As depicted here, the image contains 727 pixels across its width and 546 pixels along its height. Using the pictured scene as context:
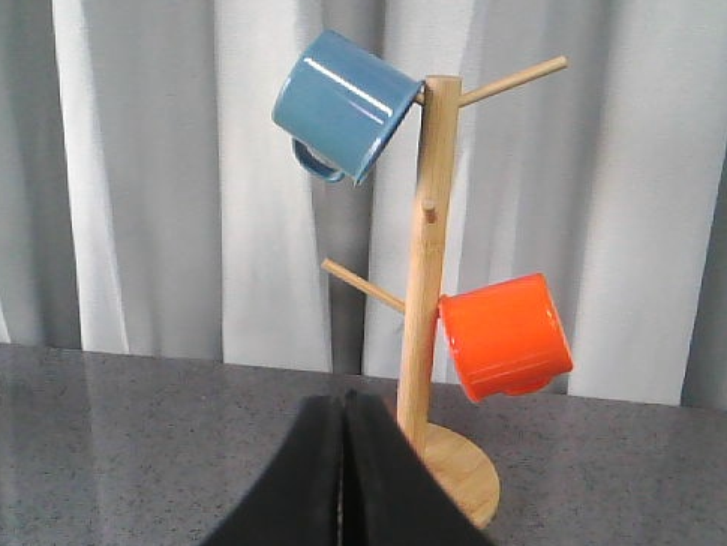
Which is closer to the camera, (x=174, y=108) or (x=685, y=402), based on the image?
(x=174, y=108)

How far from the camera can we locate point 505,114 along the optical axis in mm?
581

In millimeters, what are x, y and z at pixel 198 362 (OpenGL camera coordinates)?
(-155, -84, -688)

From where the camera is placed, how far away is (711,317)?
645mm

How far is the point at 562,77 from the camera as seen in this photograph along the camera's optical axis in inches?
22.93

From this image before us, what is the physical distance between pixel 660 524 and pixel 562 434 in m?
0.108

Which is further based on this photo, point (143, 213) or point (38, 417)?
point (143, 213)

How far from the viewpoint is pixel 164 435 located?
579 millimetres

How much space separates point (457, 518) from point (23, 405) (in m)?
0.609

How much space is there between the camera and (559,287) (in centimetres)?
65.2

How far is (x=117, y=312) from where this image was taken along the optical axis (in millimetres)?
677

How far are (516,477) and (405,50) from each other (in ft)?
1.099

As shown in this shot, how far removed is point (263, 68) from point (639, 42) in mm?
282

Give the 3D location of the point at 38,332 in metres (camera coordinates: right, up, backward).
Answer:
(-0.321, -0.058, -0.722)

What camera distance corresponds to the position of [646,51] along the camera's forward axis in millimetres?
544

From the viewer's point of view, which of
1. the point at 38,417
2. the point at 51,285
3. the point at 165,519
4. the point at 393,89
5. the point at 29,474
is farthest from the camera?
the point at 51,285

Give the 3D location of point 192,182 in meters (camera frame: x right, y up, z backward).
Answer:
(-0.154, 0.081, -0.659)

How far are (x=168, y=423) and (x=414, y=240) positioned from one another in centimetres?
26.8

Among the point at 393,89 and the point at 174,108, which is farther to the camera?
the point at 174,108

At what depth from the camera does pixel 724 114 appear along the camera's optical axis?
1.789 ft

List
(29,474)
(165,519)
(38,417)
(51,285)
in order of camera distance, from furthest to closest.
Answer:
(51,285) > (38,417) > (29,474) > (165,519)

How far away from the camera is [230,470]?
54.5cm

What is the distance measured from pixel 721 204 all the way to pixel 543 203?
0.138 m
